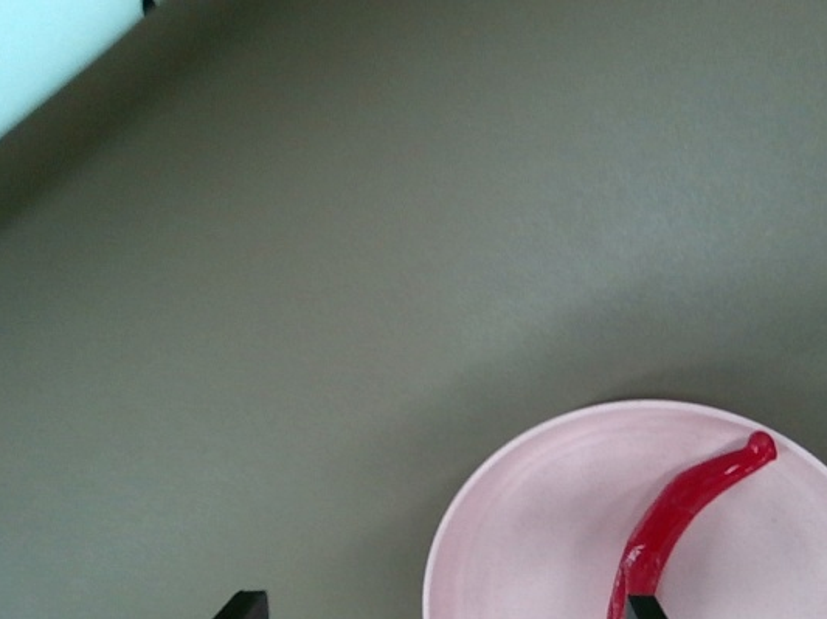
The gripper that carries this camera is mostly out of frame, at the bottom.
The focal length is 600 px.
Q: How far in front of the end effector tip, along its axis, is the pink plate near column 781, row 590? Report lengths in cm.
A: ~8.8 cm
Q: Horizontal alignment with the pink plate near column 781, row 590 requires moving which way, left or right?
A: Right
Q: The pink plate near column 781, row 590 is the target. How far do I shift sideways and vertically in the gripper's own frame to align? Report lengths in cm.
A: 13.6 cm right, 3.6 cm down
